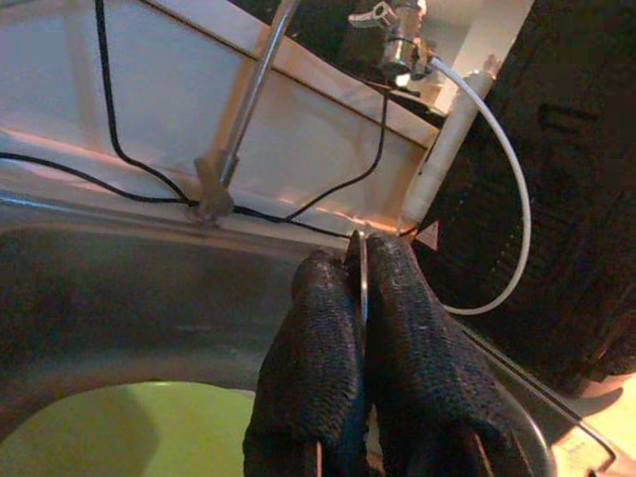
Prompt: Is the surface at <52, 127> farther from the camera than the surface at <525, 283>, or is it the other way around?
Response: The surface at <525, 283>

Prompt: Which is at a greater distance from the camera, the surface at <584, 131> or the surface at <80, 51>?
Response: The surface at <584, 131>

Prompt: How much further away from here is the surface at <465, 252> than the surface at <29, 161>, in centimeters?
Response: Around 16.0 cm

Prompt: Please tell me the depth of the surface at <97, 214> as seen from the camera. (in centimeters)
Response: Around 38.5 cm

